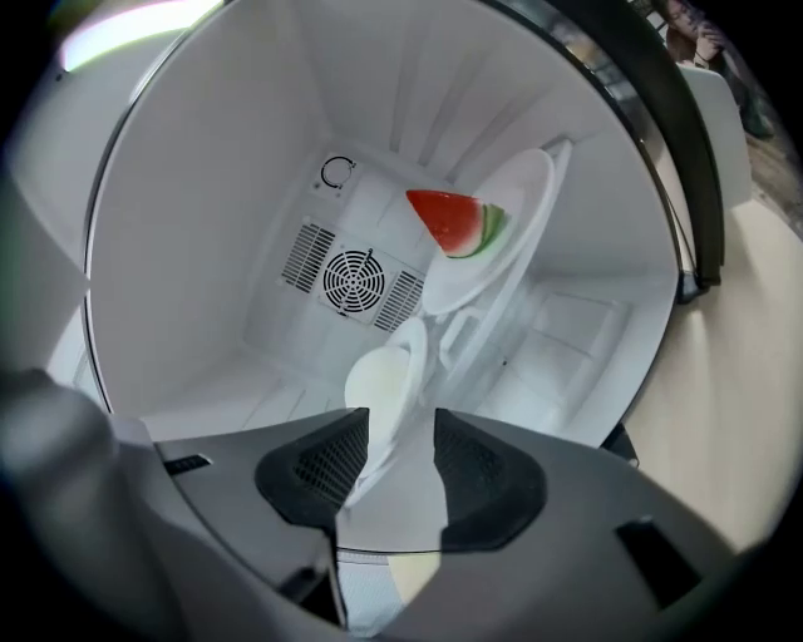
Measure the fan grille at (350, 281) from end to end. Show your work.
Real size ≈ 8.3 cm
Endpoints: (322, 283), (384, 280)
Size in the image = √((384 - 322)² + (283 - 280)²) = 62 px
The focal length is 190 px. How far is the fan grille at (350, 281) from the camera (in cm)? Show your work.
Depth = focal length · real size / size in the image = 190 · 8.3 / 62 = 25.4 cm
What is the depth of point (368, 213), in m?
0.229
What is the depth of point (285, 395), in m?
0.231
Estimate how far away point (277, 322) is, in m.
0.253
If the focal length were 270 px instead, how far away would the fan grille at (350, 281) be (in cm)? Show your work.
Depth = focal length · real size / size in the image = 270 · 8.3 / 62 = 36.1 cm
